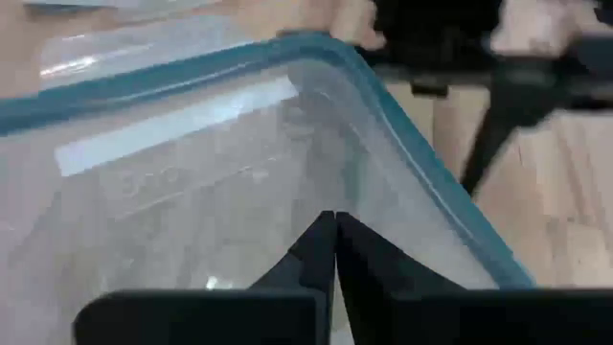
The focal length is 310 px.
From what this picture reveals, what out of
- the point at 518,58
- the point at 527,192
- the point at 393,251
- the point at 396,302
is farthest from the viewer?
the point at 527,192

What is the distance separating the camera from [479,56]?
151 millimetres

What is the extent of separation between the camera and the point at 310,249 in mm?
75

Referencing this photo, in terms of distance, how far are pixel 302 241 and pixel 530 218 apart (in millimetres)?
173

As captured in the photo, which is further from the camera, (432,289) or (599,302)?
(432,289)

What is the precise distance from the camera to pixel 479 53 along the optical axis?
15.2 cm

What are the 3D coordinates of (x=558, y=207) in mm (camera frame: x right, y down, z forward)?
(157, 20, 193)

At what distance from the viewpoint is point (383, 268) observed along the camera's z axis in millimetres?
66

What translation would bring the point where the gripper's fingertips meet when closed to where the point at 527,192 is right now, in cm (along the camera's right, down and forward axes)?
(12.8, -0.9, 8.4)

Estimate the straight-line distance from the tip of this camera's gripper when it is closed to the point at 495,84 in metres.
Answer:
0.109

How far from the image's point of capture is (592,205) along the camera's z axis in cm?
19.8

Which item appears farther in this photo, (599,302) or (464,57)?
(464,57)

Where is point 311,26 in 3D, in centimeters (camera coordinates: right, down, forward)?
(0.2, -10.6, 22.0)

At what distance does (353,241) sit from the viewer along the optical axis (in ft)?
0.270

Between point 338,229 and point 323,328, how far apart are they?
56 millimetres

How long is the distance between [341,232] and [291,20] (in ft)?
0.597

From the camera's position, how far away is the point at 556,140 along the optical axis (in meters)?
0.215

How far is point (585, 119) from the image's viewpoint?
227mm

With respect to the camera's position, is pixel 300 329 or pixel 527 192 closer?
pixel 300 329

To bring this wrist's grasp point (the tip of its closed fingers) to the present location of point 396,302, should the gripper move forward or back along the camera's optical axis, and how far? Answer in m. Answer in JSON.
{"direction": "back", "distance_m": 0.055}

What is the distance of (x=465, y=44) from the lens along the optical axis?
0.155 m

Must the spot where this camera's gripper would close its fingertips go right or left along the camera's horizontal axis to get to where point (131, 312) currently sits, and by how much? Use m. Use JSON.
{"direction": "left", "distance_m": 0.030}

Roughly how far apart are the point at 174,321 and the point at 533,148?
245 millimetres

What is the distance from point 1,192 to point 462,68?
22.5 cm

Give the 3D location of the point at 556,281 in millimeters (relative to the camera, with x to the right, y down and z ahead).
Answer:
(140, 60, 174)

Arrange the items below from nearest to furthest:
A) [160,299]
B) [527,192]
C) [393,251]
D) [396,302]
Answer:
[160,299], [396,302], [393,251], [527,192]
